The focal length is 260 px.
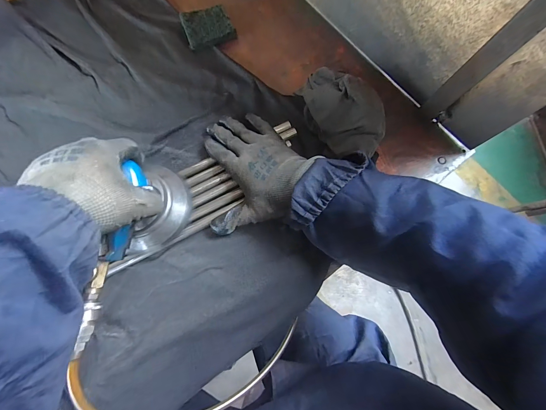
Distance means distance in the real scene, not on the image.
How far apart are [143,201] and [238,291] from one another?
0.16 m

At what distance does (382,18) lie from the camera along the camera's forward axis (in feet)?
1.15

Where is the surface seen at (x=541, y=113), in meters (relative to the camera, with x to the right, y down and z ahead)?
(1.220, -0.417, 1.156)

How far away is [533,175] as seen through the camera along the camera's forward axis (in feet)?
3.80

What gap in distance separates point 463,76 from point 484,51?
0.114 feet

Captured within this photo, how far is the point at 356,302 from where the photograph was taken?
997 millimetres

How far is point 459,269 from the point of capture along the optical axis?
0.738 ft

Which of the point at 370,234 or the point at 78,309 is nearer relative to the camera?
the point at 78,309

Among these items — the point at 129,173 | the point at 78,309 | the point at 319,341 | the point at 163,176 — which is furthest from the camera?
the point at 319,341

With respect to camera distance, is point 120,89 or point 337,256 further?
point 120,89

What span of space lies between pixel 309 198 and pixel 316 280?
4.76 inches

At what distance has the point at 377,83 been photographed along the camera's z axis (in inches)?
15.79

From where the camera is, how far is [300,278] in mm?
333

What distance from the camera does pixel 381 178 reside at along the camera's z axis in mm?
265

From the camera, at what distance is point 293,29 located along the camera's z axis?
42.7 cm

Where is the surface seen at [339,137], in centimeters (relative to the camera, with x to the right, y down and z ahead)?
(9.0, -9.1, 34.4)

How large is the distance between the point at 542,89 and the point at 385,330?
935 mm

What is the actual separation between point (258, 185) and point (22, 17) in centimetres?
52.0

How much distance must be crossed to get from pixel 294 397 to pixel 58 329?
302 mm

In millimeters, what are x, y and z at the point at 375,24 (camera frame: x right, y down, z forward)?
(148, -261, 366)

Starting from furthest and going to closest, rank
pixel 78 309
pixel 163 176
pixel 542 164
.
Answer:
1. pixel 542 164
2. pixel 163 176
3. pixel 78 309

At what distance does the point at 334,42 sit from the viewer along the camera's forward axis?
420 millimetres

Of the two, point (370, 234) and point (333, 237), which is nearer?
point (370, 234)
